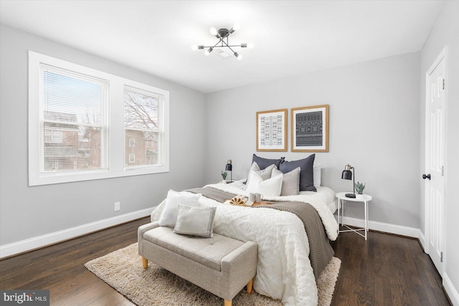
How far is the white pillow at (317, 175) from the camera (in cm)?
347.5
